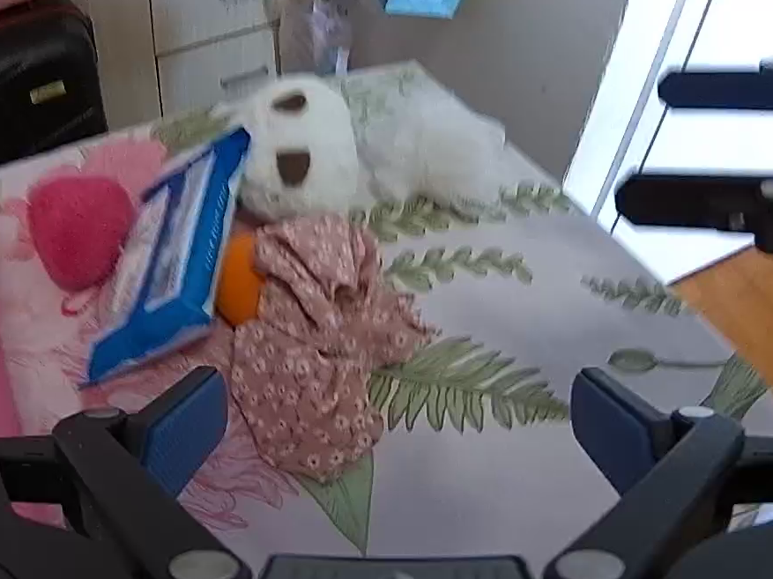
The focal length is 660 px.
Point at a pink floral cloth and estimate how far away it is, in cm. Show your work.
Position in the image: (320, 351)
Opposite edges: (233, 329), (391, 363)
Size in pixels = sqrt((391 - 233)^2 + (363 - 329)^2) = 162 px
Real size ≈ 7.1 cm
Depth = focal length * real size / size in pixels = 660 * 7.1 / 162 = 28.9 cm
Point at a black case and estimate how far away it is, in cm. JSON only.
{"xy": [25, 86], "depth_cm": 71.1}
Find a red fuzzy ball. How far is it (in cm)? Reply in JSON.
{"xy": [78, 227], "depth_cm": 30.1}
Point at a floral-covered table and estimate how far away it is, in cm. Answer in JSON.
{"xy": [518, 298], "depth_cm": 35.1}
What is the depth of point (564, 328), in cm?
33.9
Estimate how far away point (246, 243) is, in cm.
30.2
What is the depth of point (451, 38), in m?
0.93
